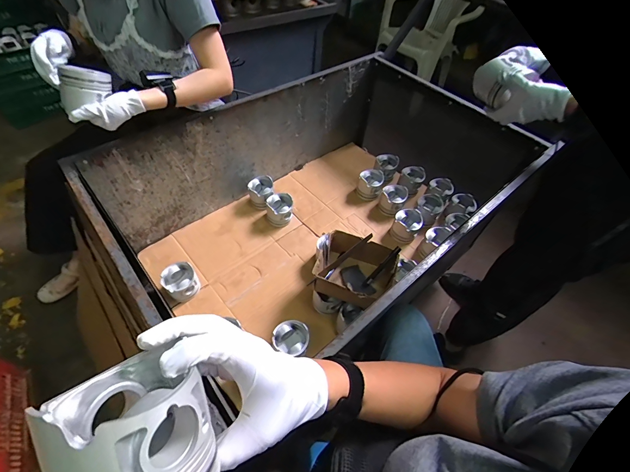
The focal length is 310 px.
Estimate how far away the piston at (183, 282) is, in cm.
91.2
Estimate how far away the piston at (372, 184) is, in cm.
120.9
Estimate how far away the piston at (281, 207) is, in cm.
110.3
